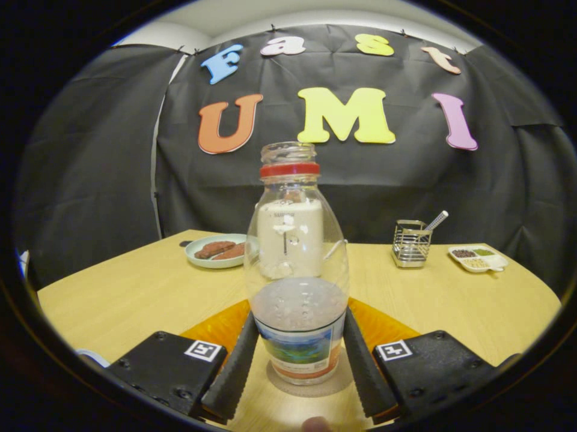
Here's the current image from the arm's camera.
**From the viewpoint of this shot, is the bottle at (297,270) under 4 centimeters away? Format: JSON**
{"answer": false}

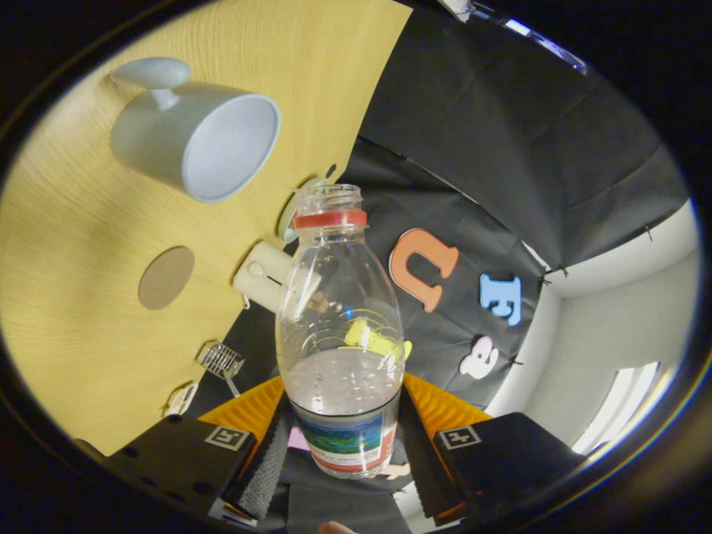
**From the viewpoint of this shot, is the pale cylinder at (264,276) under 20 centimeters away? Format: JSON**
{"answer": false}

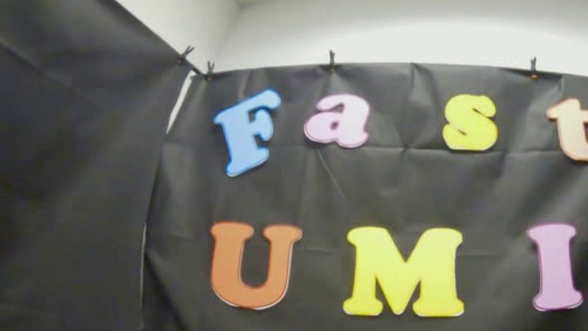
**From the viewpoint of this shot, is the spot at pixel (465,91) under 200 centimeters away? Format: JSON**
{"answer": true}

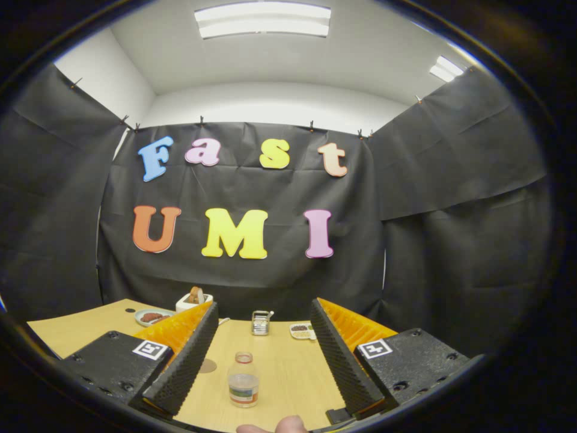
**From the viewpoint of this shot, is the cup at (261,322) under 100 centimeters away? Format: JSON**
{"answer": true}

